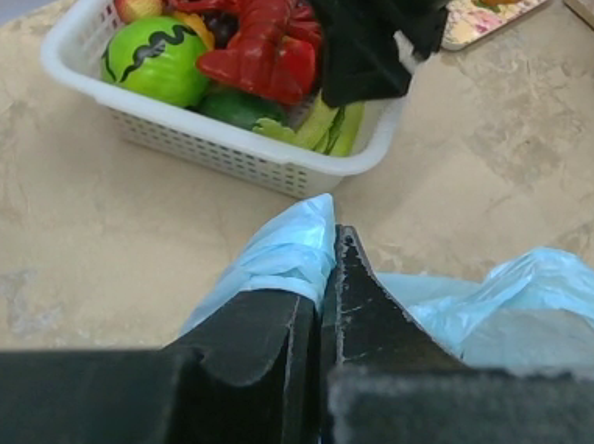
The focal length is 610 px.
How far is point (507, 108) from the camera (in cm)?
63.1
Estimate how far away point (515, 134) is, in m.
0.608
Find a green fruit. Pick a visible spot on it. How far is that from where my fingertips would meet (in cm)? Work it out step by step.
Where the fingertips would meet: pixel (328, 236), depth ≈ 14.8 cm
Green fruit: pixel (158, 61), depth ≈ 43.8 cm
Forward = object depth - fingertip depth = 43.8 - 14.8 = 29.0 cm
Right of the fingertips ≈ -13.9 cm
Down from the fingertips ≈ -7.8 cm
Straight-line distance = √(forward² + right² + down²) = √(29.0² + (-13.9)² + (-7.8)²) = 33.1 cm
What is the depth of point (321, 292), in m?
0.100
